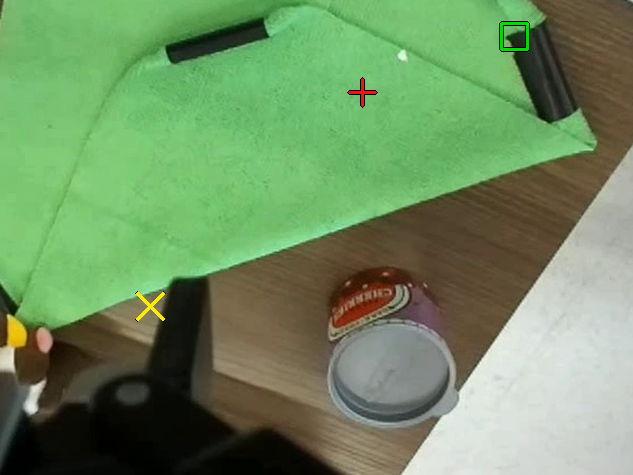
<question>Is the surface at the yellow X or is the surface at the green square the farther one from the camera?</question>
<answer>surface at the yellow X</answer>
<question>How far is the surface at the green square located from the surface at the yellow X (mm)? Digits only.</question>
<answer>240</answer>
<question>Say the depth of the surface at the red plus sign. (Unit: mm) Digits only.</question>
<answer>408</answer>
